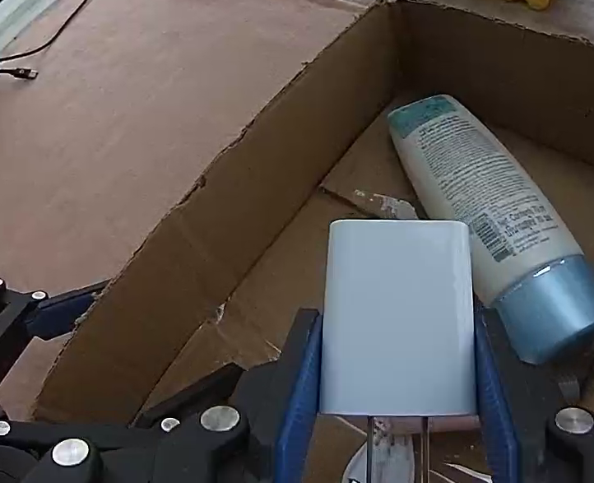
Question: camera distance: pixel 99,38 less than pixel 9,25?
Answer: yep

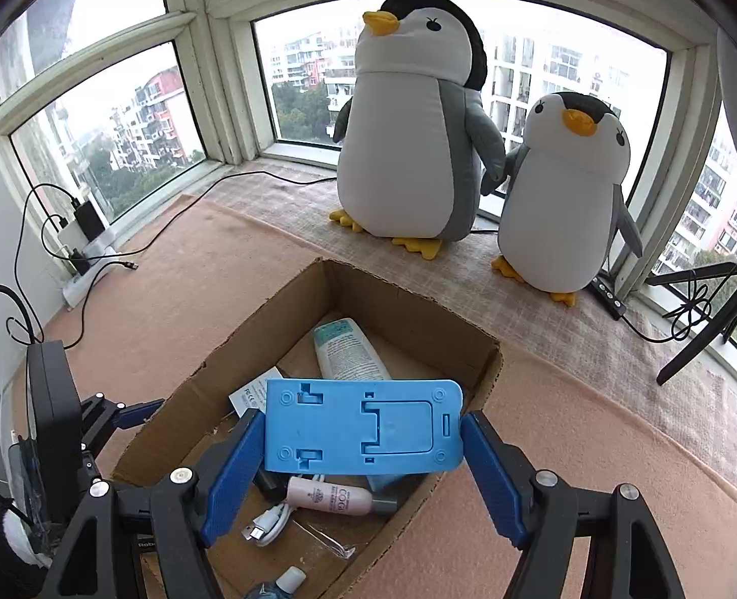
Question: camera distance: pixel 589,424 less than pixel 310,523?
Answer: nope

